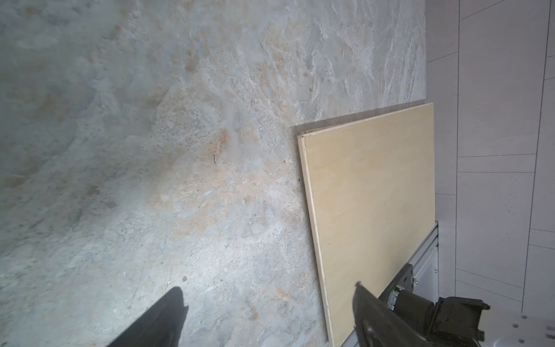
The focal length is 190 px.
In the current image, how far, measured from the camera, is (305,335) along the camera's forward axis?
10.30 inches

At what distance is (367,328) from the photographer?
8.0 cm

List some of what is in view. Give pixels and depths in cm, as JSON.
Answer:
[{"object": "table", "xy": [151, 151], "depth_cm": 14.7}]

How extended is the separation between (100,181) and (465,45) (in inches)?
26.85

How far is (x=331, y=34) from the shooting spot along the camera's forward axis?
0.833 ft

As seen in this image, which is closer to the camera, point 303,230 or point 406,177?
point 303,230

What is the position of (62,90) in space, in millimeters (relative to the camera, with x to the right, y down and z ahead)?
(-127, -51, 118)

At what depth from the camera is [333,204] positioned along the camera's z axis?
26.9cm

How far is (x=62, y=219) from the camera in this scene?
0.398ft

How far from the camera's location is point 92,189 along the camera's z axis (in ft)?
0.422

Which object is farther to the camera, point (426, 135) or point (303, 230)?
point (426, 135)

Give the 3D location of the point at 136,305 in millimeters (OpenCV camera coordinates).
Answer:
(-102, 89, 147)

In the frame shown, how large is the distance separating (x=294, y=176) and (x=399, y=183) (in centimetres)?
27.5

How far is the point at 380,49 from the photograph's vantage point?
326 mm

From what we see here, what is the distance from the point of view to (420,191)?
1.502ft

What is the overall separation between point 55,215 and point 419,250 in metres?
0.644

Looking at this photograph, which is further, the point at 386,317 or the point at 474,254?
the point at 474,254

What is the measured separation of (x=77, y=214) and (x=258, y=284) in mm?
166
